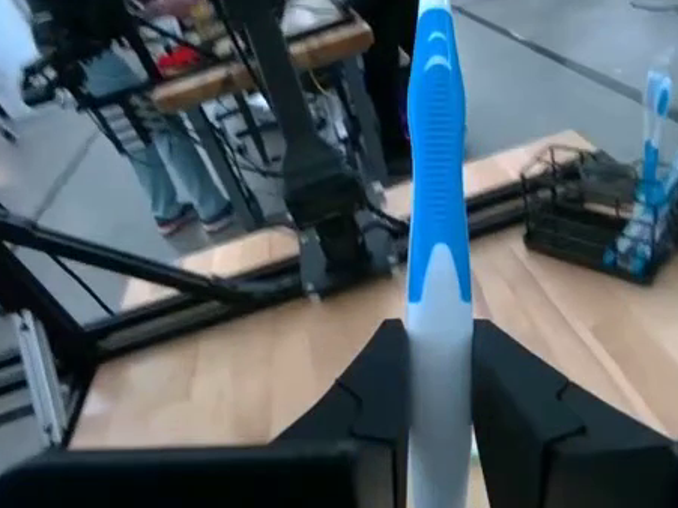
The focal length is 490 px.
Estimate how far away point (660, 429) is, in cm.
39.2
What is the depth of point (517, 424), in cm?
7.1
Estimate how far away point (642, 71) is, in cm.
277.9
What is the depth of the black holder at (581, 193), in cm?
55.7
